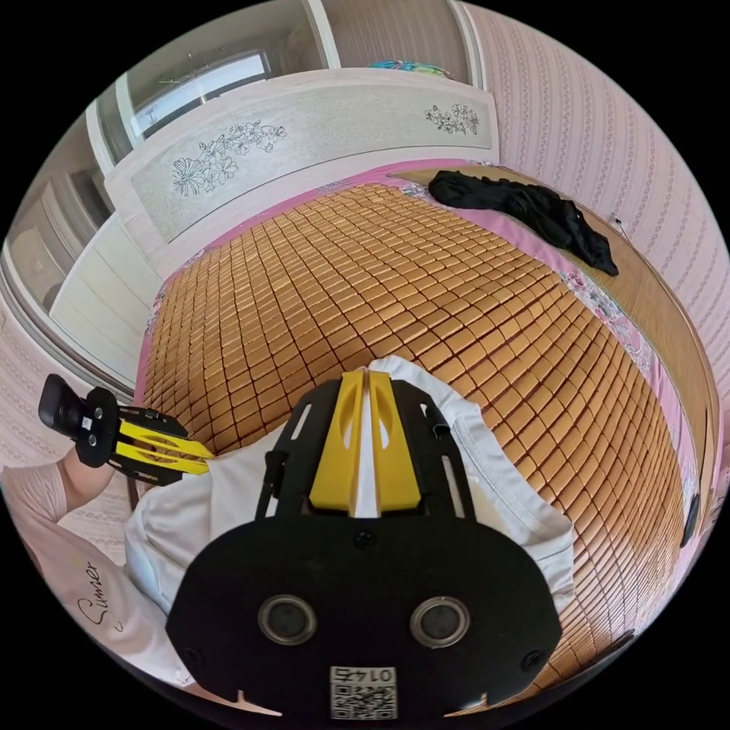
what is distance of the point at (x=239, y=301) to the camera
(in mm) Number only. 357
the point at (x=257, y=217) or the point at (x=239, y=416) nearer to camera point at (x=239, y=416)
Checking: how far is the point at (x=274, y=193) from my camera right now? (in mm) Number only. 571
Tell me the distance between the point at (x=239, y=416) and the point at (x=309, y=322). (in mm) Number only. 161
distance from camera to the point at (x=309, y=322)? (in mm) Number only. 298
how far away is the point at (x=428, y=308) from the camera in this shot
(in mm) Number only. 280
